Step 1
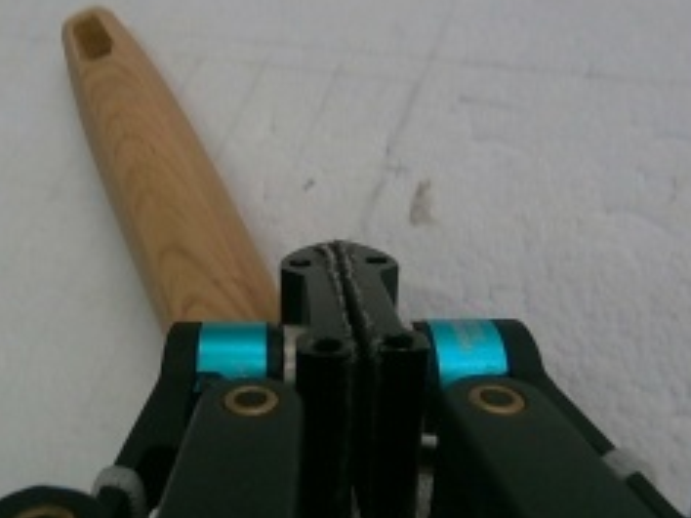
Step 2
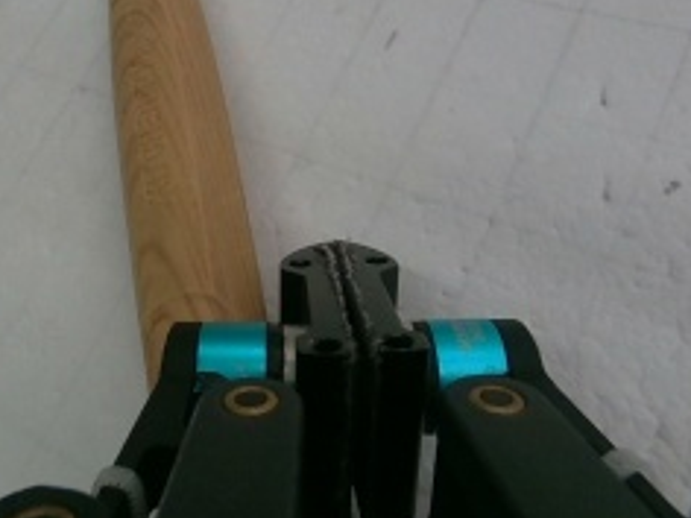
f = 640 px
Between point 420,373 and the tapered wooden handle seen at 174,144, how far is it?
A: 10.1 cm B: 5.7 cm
B

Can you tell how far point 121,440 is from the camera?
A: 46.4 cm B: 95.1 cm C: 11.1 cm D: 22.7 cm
C

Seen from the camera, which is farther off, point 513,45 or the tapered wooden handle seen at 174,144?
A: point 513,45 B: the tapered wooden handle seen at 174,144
A

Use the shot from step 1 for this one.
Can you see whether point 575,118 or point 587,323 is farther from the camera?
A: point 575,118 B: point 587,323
A

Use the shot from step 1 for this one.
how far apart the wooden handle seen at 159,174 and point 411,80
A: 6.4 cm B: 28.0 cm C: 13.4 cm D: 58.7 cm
A

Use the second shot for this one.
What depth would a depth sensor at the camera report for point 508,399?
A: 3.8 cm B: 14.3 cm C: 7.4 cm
C

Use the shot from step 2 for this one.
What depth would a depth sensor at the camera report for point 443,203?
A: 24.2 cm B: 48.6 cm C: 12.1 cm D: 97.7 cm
C

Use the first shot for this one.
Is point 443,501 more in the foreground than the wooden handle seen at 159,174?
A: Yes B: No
A

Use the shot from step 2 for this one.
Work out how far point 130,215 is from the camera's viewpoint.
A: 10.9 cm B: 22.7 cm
A

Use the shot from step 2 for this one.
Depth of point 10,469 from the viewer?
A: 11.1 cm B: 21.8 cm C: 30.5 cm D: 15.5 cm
A

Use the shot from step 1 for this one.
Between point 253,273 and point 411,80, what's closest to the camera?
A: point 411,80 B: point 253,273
B

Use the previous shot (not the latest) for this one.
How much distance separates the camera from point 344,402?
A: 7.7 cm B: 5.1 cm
A

